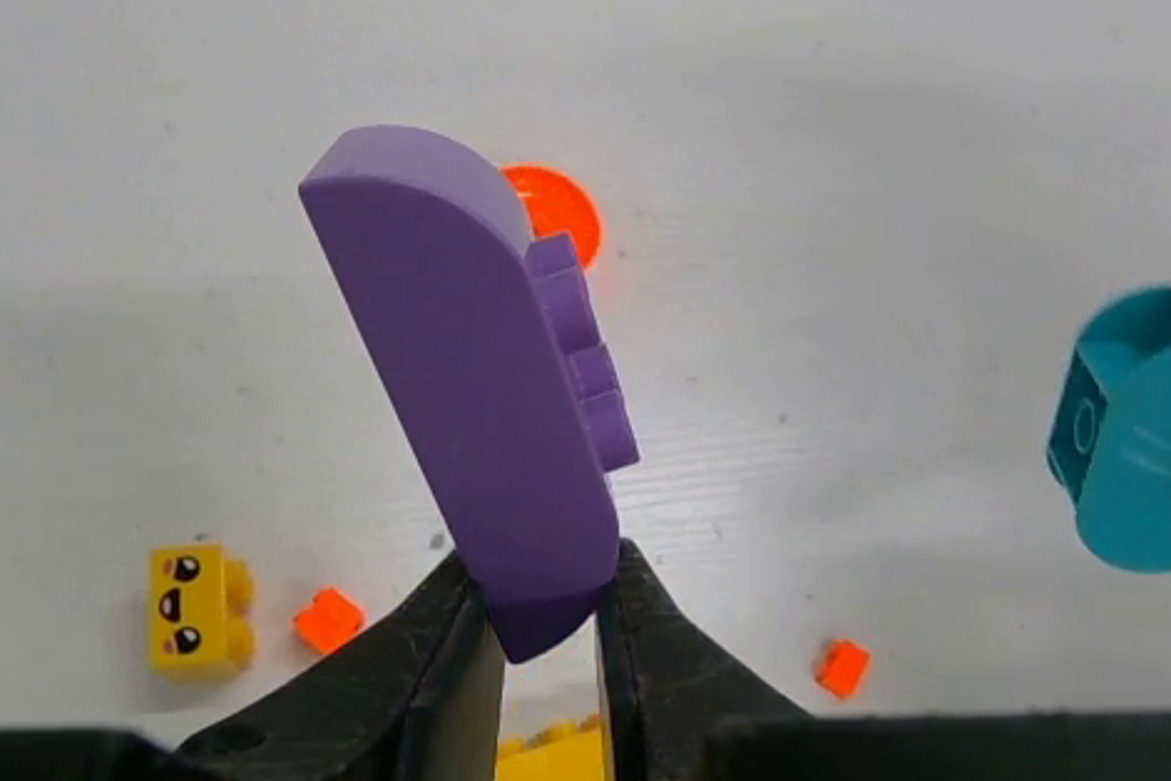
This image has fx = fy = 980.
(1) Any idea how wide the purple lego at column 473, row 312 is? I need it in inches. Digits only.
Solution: 1.0
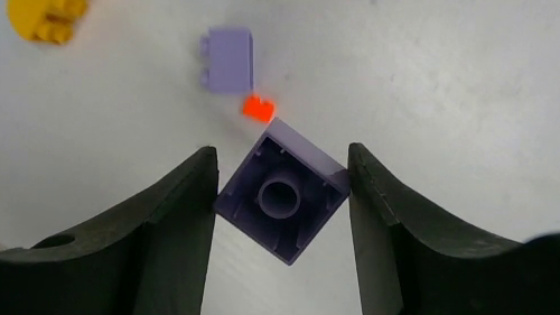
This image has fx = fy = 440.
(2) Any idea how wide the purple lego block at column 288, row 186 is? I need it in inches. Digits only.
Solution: 1.2
